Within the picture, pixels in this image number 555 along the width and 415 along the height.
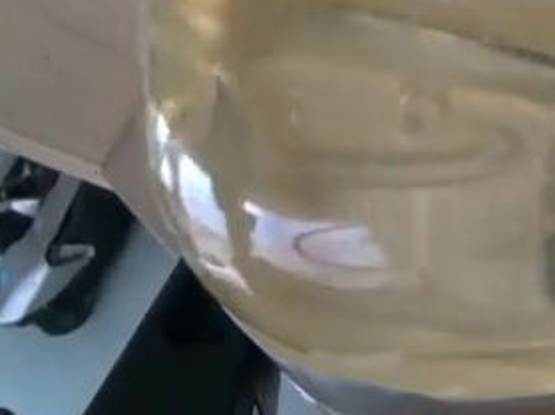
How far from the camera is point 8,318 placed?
1.82 m

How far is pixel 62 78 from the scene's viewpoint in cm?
70.5

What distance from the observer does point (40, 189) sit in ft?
6.36

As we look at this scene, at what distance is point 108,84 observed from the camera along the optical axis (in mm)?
730

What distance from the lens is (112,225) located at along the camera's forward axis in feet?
6.21

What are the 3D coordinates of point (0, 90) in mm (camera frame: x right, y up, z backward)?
(-261, 115, -682)

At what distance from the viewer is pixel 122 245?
1930 mm

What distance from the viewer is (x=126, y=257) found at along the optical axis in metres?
1.90

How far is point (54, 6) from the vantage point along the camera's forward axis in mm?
667

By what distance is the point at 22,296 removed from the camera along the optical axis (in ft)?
5.92
